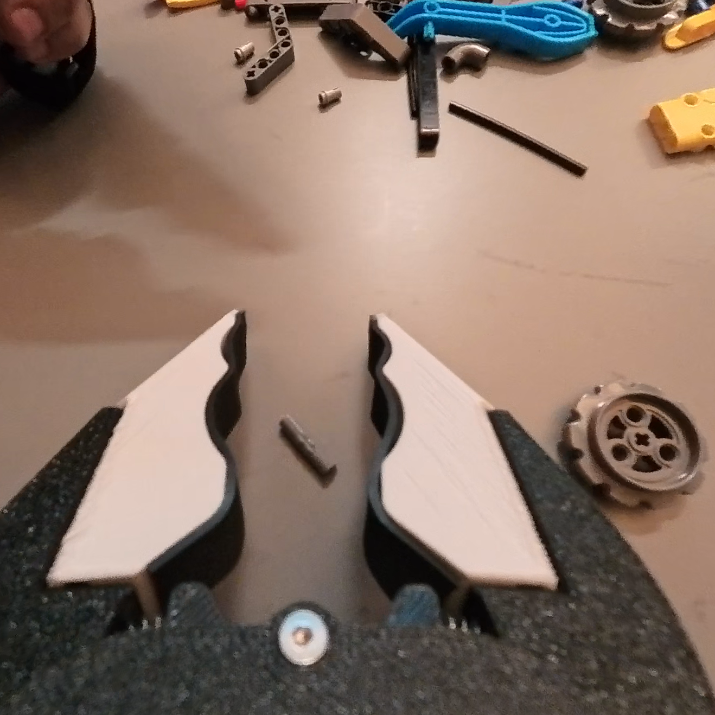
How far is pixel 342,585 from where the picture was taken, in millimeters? Depth: 140 millimeters.
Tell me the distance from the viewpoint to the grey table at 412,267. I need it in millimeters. The camera is 178 millimeters from the grey table at 412,267.
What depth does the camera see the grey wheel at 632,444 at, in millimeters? Depth: 146 millimeters.
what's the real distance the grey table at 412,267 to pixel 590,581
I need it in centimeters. Looks like 13.1 centimeters.
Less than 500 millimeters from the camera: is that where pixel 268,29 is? Yes.
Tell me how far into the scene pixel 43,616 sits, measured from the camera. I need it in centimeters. It's about 5.3 centimeters away.
